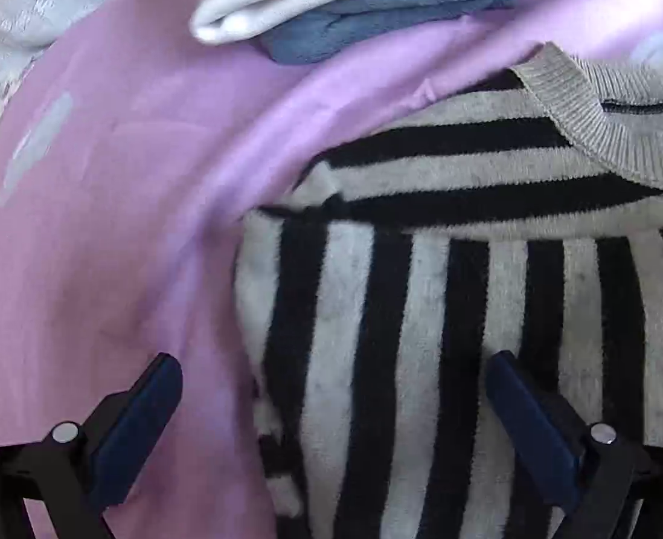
Seen from the camera, the surface at (246, 533) lies at a depth of 97 millimeters.
The camera is separated from the surface at (557, 121) by 115 millimeters.
Of the surface at (267, 221) and the surface at (523, 394), the more remote from the camera is the surface at (267, 221).
The surface at (570, 363) appears at a camera distance of 89 millimeters.
The camera sees the surface at (497, 84) at a depth of 128 millimeters.
